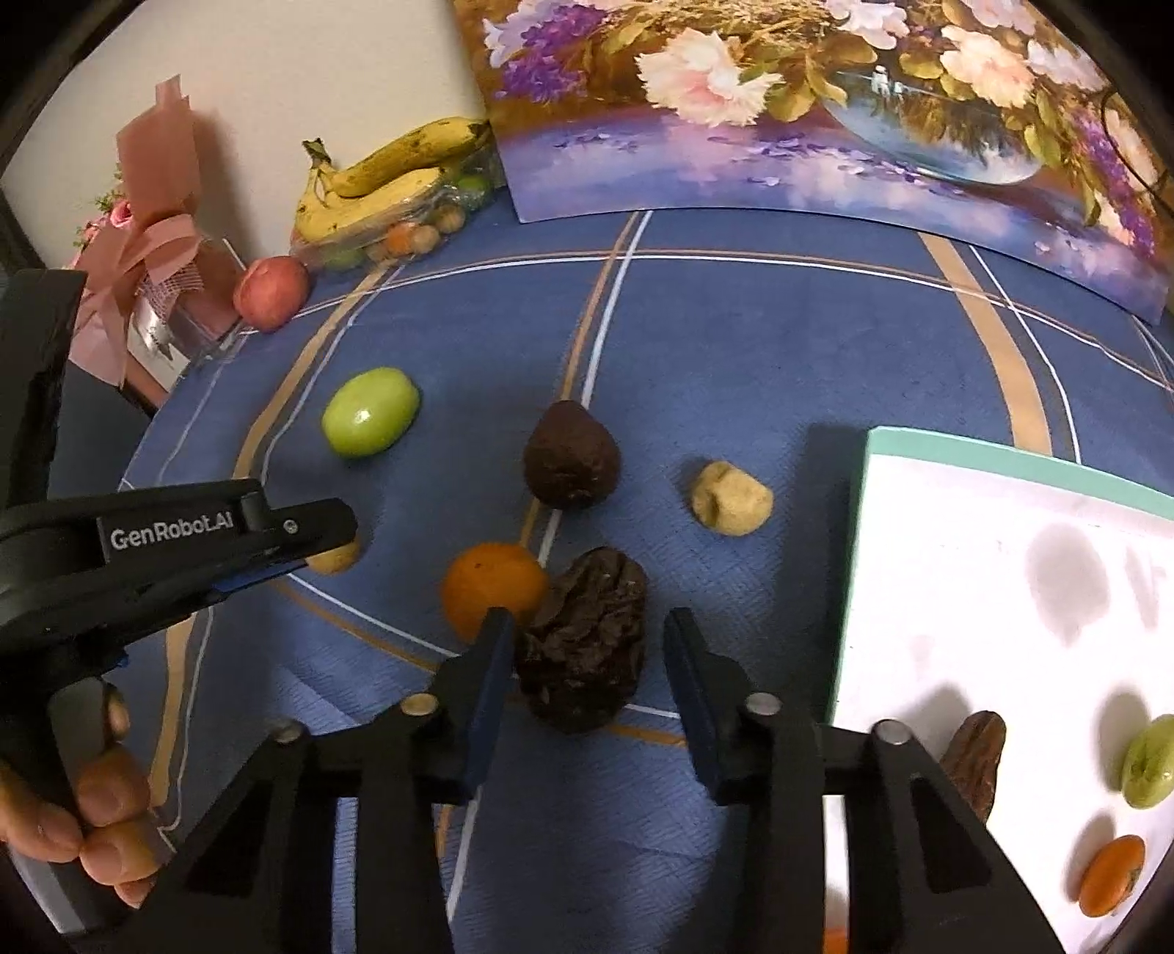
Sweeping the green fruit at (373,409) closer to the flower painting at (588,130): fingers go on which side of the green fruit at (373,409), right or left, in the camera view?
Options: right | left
left
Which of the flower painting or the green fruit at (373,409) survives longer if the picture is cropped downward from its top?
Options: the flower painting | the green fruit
the green fruit
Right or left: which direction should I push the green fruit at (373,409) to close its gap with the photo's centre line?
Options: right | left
right
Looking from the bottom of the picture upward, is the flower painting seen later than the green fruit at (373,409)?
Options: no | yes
yes
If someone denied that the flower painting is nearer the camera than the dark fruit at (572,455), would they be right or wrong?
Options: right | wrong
right
